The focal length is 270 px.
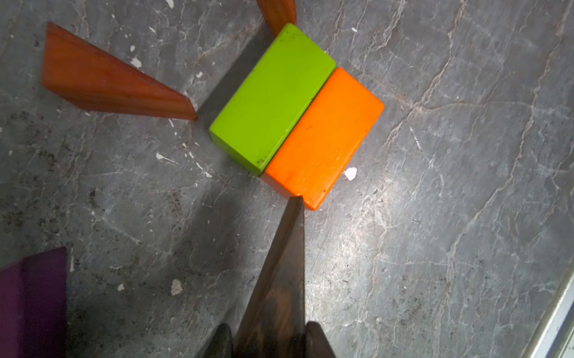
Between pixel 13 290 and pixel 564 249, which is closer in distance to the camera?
pixel 13 290

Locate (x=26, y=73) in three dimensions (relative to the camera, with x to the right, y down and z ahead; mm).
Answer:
(-130, -49, 127)

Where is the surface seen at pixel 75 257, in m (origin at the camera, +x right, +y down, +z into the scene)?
(-0.105, 0.036, 0.125)

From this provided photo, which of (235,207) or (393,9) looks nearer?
(235,207)

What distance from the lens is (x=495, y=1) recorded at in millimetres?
185

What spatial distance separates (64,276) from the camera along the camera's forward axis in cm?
12.2

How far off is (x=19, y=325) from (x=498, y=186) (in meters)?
0.252

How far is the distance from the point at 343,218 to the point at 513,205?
111 mm

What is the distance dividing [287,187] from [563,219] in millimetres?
188

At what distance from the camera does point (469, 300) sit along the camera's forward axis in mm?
166

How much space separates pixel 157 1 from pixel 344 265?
168 mm

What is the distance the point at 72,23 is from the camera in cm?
13.3

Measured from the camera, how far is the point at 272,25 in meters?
0.149

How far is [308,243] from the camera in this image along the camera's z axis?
149mm

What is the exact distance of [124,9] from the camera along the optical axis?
0.455 ft

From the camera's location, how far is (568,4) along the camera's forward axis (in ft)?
0.643

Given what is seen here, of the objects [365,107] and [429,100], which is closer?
[365,107]
